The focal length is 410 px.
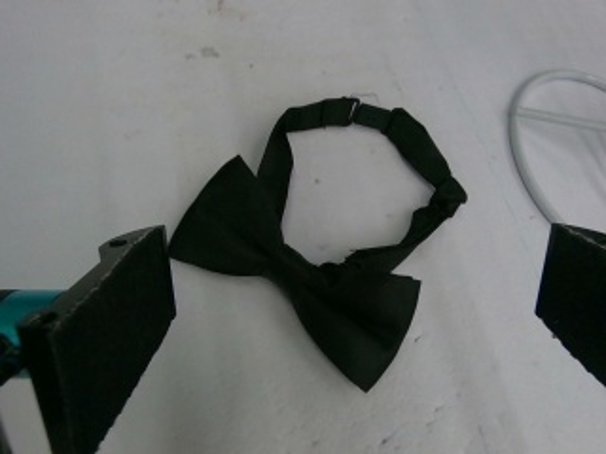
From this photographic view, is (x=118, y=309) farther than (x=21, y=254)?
No

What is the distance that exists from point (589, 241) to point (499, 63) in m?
0.22

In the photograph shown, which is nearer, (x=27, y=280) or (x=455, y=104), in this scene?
(x=27, y=280)

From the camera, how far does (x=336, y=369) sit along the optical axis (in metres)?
0.16

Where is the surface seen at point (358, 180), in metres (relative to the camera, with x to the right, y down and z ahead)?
(0.027, -0.022, 0.198)

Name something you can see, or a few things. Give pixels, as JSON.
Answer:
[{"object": "soft black bow tie", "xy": [320, 275]}]

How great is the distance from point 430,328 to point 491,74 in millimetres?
168

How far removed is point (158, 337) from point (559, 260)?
0.275 feet

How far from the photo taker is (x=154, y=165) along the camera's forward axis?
174 millimetres

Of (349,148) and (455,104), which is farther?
(455,104)

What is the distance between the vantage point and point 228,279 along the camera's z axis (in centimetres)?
16.6

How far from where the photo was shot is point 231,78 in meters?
0.20

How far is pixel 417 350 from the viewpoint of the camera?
0.576 ft

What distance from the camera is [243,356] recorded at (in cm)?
15.7

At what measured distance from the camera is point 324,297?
0.16m

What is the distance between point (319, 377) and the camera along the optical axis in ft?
0.53

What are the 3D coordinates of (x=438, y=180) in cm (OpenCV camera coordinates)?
(6.7, -2.3, 20.1)

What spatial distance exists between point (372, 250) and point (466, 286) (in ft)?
0.18
